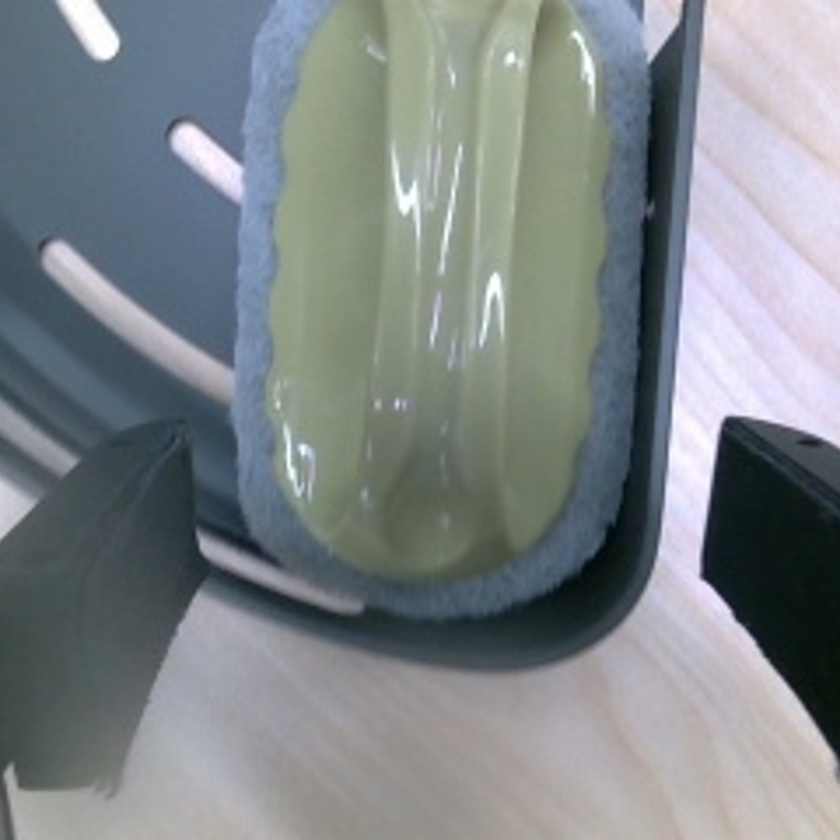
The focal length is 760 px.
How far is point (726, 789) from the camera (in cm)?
18.1
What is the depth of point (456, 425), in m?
0.134
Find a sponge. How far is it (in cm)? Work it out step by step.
Pixel: (449, 113)
Edge pixels: (240, 295), (634, 315)
Size in pixels = √((634 - 240)² + (315 - 295)²) = 395 px
Physical size ≈ 7.2 cm
Distance from the camera = focal length · physical size / size in pixels = 760 · 7.2 / 395 = 13.9 cm
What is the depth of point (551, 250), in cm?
13.3
